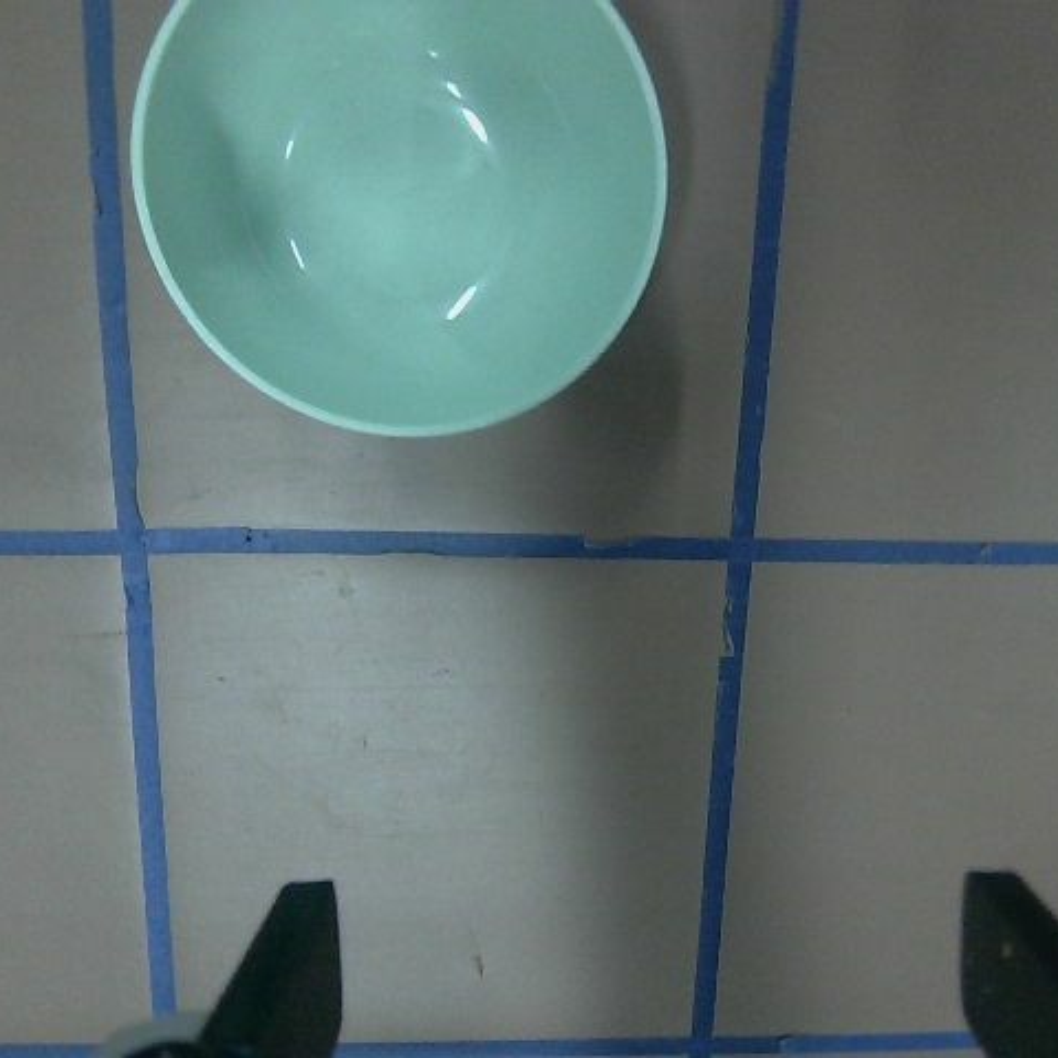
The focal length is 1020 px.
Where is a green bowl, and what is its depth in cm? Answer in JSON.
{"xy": [404, 197], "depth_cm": 36.8}
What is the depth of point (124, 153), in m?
0.367
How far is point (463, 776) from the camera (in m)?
0.433
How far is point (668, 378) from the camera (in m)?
0.398
